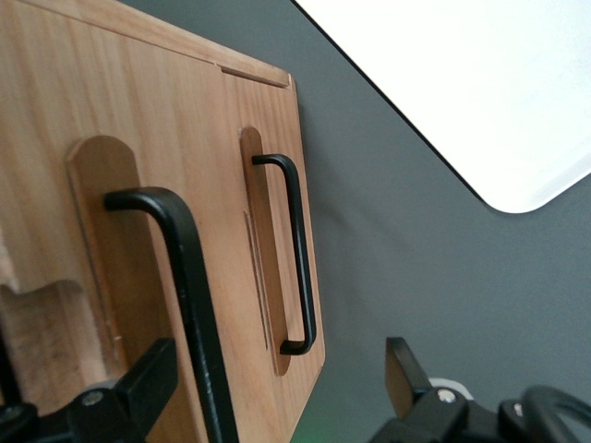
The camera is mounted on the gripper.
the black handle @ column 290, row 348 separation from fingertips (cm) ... 15.4
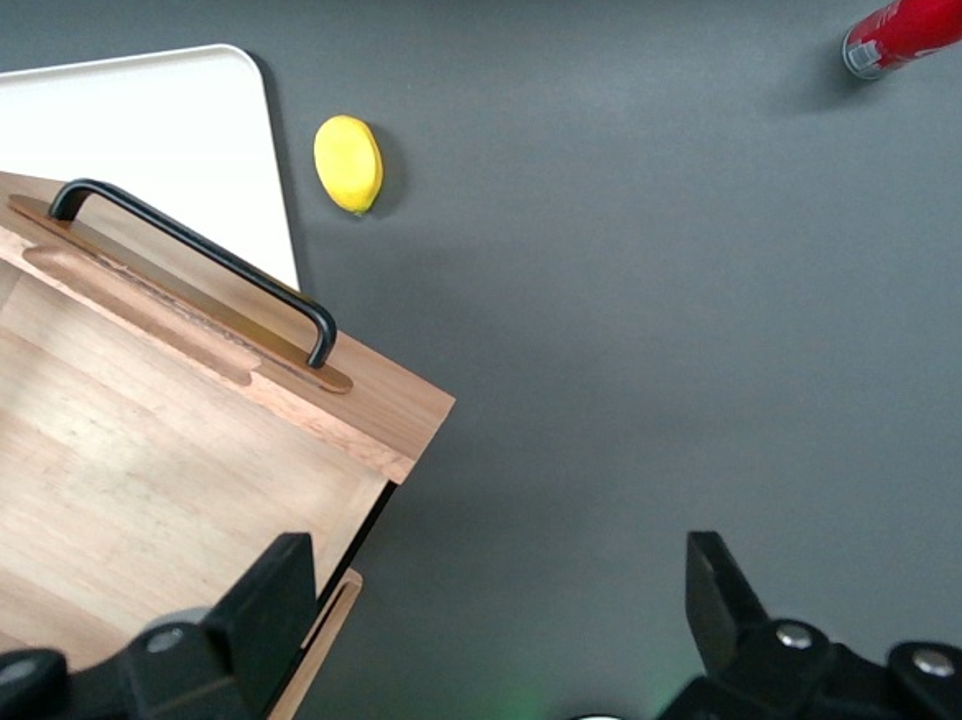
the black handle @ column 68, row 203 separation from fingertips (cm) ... 30.0
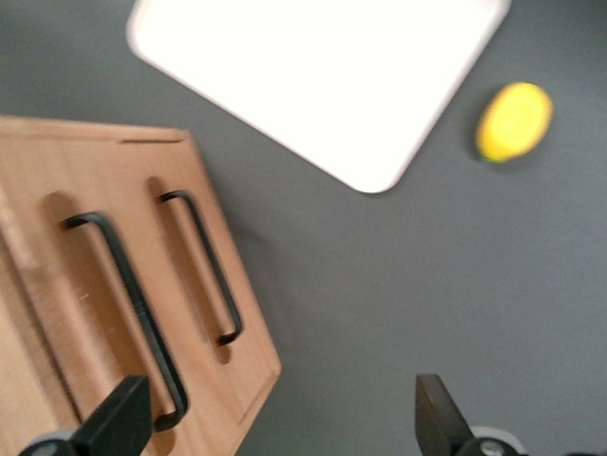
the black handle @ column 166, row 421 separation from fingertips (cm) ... 21.6
